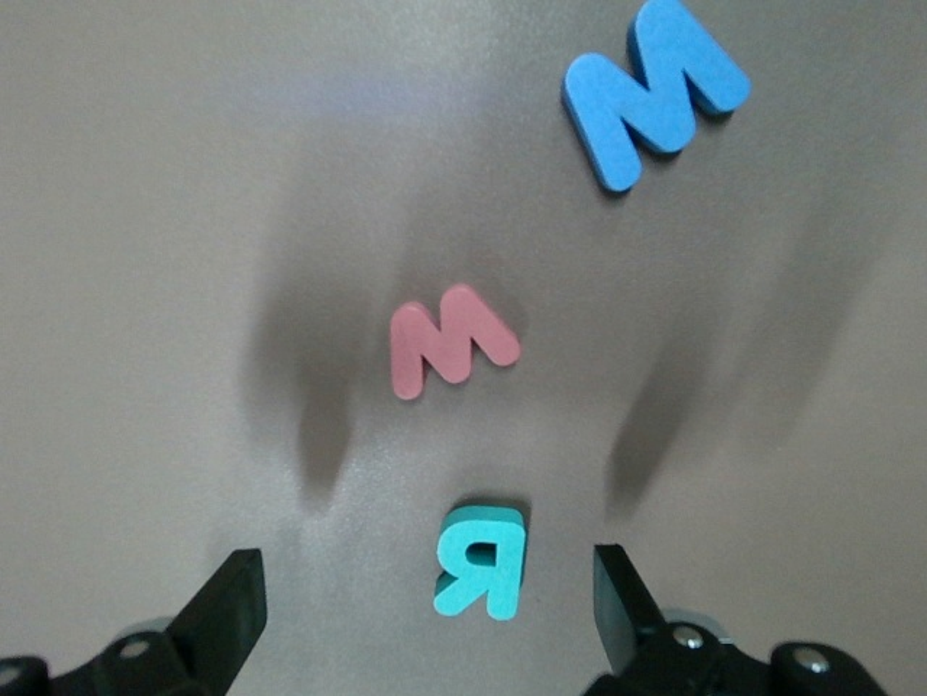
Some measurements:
- Camera frame vertical offset sign from the tool axis for the blue letter at 671,50: up
- the blue letter at 671,50 L-R distance from jaws: 0.06 m to the right
